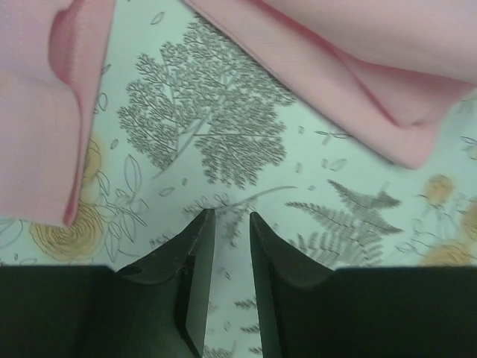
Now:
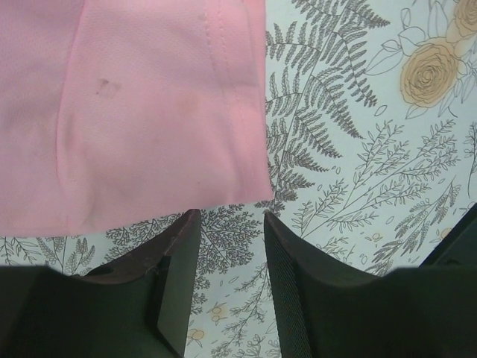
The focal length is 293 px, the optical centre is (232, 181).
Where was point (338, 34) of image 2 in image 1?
[356, 240]
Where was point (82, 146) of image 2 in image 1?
hidden
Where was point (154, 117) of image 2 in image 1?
hidden
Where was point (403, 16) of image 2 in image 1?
[415, 225]
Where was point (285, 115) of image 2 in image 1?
hidden
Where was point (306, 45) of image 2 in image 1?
[326, 249]
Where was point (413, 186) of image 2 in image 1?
out of view
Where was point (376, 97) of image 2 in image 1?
hidden
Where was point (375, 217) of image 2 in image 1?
out of view
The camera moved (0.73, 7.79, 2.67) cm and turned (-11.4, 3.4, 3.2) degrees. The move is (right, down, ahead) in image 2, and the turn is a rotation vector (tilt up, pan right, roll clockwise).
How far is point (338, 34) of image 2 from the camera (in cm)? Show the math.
Same point in image 1: (356, 240)
Lens distortion: small
Corrected for the turn = (356, 240) rotated by (11.4, -3.4, -3.2) degrees = (335, 174)
Parallax in y = 174 − 34 = 140 px
Pixels from centre = 174 − 181 = -7 px
Depth = (focal length × move down − pixels from centre × move ahead) ÷ parallax = (293 × 7.79 − (-7) × 2.67) ÷ 140 = (2282.47 − (-18.69)) ÷ 140 = 2301.16 ÷ 140 = 16.4 cm
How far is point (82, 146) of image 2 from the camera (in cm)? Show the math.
Same point in image 1: hidden, so can't triangulate
Depth ≈ 16.3 cm
